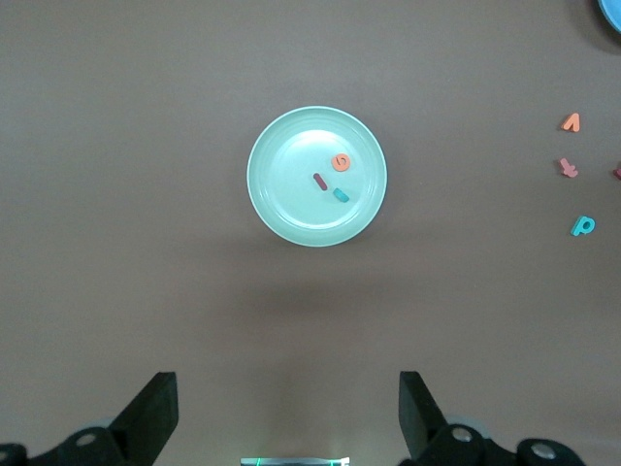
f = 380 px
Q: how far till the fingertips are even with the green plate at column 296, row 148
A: 39.1 cm.
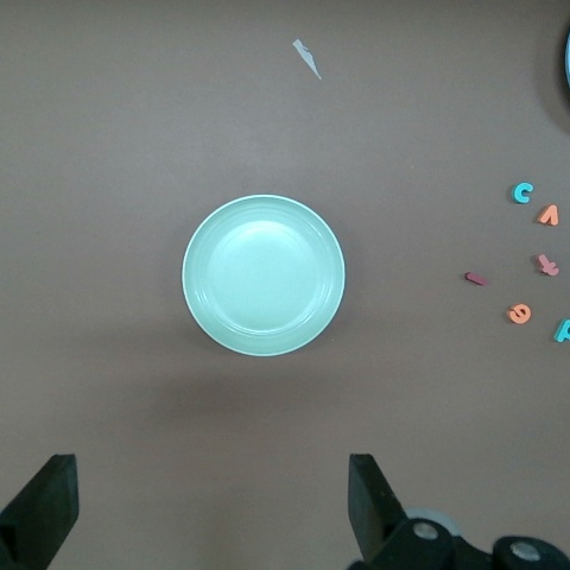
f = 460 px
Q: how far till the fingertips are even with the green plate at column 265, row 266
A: 42.0 cm.
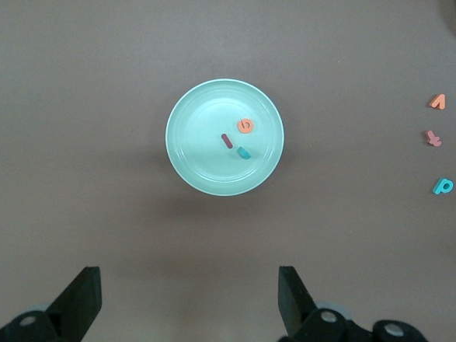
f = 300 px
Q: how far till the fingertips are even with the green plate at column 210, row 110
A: 35.9 cm.
